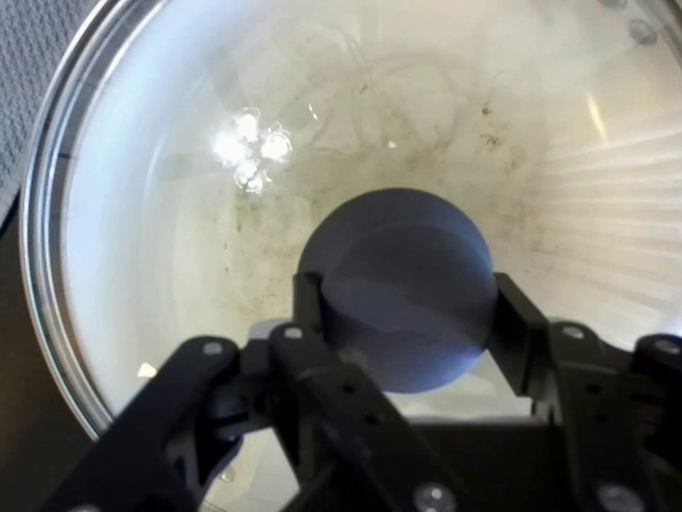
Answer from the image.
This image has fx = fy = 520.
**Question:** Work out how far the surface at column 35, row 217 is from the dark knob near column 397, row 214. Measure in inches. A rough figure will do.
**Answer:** approx 5 inches

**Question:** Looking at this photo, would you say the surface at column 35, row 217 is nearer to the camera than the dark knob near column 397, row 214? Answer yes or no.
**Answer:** no

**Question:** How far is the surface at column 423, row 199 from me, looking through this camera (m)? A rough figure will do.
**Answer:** The depth is 0.17 meters.

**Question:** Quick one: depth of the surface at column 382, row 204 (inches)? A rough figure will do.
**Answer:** The depth is 6 inches.

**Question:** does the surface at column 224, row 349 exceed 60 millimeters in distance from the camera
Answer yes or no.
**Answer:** yes

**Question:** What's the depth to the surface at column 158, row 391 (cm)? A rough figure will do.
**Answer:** That's 10 centimeters.

